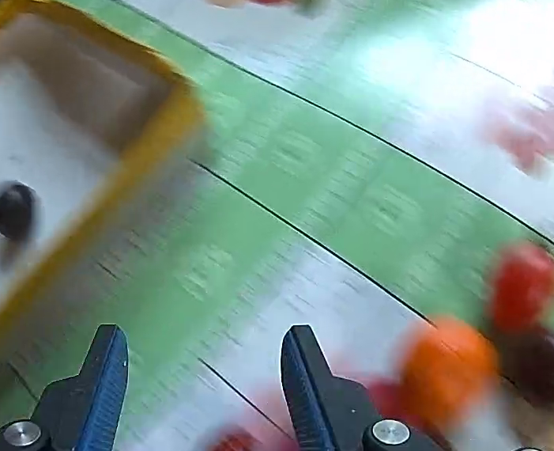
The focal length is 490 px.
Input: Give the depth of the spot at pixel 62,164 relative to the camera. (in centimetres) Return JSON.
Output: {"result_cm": 24.3}
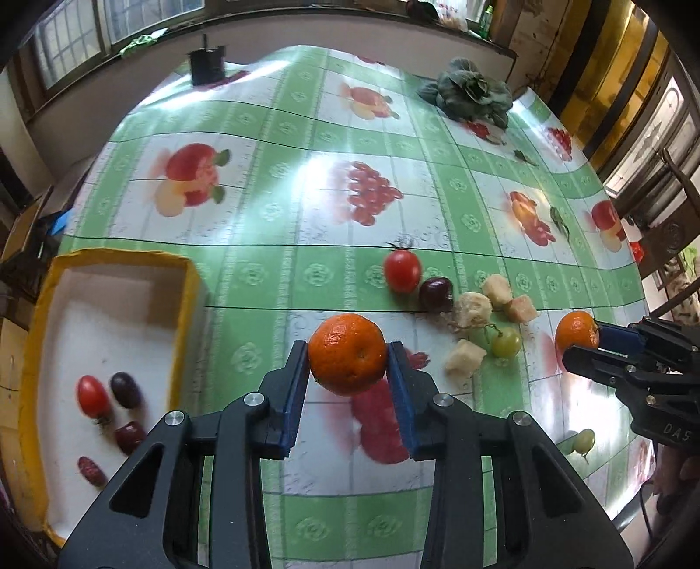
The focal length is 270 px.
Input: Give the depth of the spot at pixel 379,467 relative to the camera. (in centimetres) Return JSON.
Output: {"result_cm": 15.3}
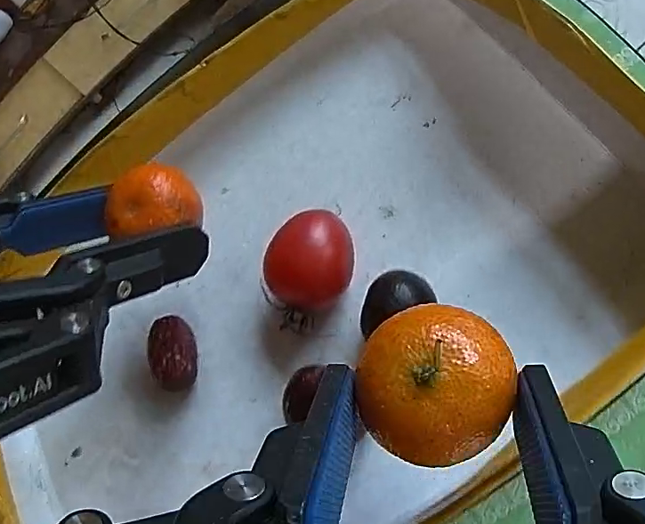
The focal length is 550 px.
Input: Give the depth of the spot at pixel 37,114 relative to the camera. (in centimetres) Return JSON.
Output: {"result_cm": 155.0}
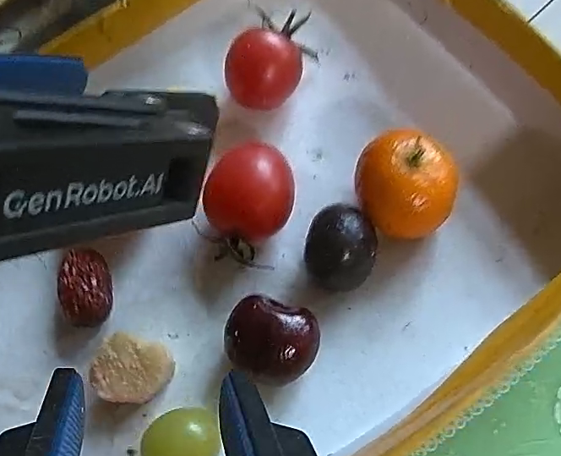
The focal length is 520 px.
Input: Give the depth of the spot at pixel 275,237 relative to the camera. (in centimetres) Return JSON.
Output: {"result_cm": 18.9}
